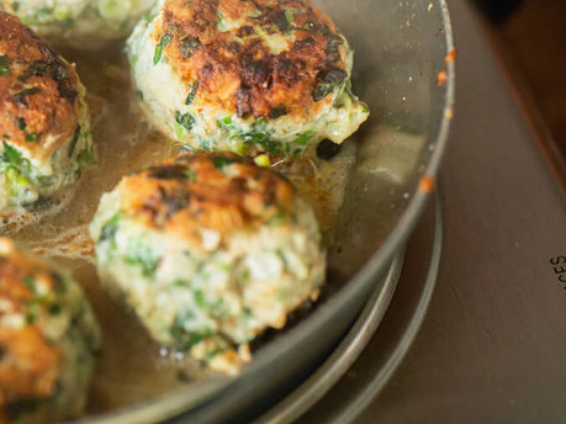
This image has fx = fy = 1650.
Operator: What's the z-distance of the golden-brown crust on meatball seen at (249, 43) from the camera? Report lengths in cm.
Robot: Close to 43.1 centimetres.
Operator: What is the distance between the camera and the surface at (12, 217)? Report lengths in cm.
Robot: Its depth is about 43.3 centimetres.
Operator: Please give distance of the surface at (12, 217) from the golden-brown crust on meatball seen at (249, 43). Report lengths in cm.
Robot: Roughly 7.7 centimetres in a straight line.
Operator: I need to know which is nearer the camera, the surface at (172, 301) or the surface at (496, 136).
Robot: The surface at (172, 301) is in front.
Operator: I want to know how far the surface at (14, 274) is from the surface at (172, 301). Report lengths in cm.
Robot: Just about 3.9 centimetres.
